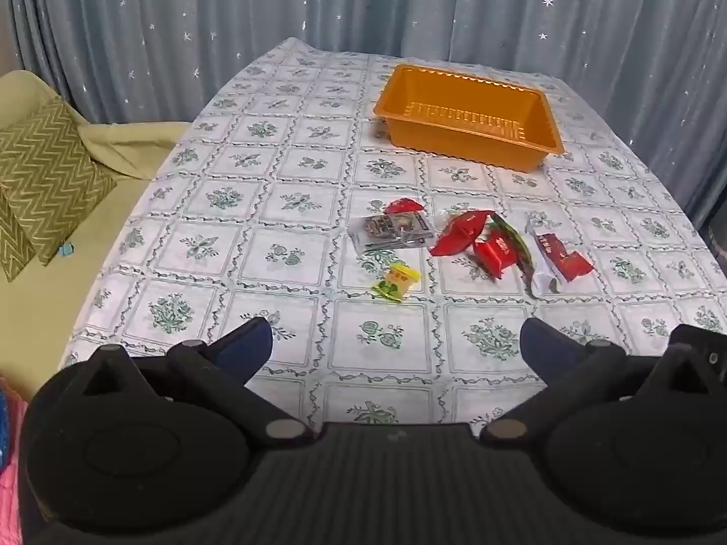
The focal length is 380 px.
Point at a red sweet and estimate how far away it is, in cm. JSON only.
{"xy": [458, 236], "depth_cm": 38.5}
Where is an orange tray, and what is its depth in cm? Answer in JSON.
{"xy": [511, 122], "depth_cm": 65.5}
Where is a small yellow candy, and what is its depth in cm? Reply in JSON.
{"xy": [401, 277], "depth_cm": 36.2}
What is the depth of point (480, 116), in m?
0.658
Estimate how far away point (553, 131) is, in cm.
52.2
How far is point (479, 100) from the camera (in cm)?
64.6
